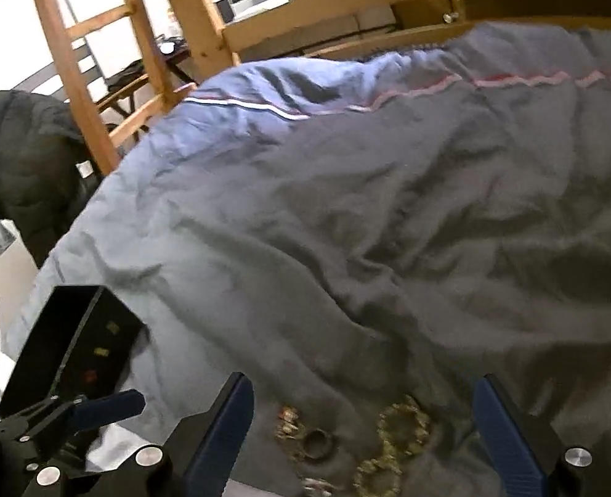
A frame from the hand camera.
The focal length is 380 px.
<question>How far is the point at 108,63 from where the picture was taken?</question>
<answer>roughly 88.2 in</answer>
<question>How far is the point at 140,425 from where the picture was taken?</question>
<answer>roughly 10.7 in</answer>
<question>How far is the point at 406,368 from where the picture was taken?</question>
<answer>roughly 8.7 in</answer>
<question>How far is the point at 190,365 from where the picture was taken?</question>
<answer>roughly 11.8 in</answer>
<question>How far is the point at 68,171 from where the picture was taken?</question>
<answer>roughly 49.8 in</answer>
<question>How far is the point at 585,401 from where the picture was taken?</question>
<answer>roughly 5.7 in</answer>
